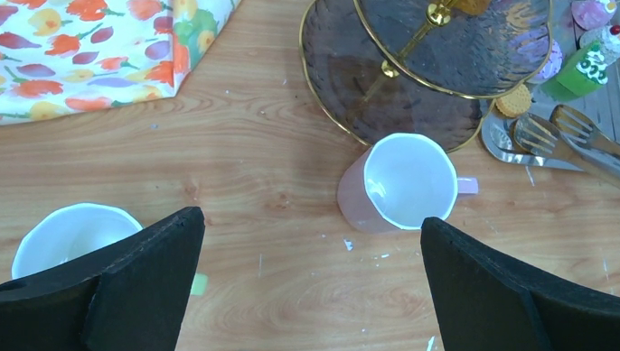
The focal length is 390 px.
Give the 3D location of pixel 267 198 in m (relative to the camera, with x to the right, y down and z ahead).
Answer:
(-0.043, 0.023, 0.403)

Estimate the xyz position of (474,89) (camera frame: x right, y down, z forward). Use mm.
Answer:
(136, -71, 318)

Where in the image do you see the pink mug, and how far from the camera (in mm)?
(406, 180), 371 mm

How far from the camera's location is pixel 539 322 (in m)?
0.070

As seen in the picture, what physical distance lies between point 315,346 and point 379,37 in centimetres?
29.0

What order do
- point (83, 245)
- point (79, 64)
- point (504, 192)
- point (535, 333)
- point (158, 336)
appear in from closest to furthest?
point (535, 333) < point (158, 336) < point (83, 245) < point (79, 64) < point (504, 192)

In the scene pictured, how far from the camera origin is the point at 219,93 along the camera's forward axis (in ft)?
1.367

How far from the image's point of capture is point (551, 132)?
45.1 centimetres

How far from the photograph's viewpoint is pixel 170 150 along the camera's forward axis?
392 millimetres

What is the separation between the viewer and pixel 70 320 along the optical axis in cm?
7.0

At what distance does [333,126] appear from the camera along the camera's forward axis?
0.436 meters

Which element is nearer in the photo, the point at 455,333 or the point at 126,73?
the point at 455,333

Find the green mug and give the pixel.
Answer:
[69,235]

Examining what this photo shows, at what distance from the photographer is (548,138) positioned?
45.7 centimetres

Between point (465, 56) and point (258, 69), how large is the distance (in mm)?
215

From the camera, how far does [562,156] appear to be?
0.448 m

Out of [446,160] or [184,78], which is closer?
[446,160]

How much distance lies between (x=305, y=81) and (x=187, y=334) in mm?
287

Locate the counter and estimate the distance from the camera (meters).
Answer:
(267, 180), 0.407 meters

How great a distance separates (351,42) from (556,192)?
316 millimetres
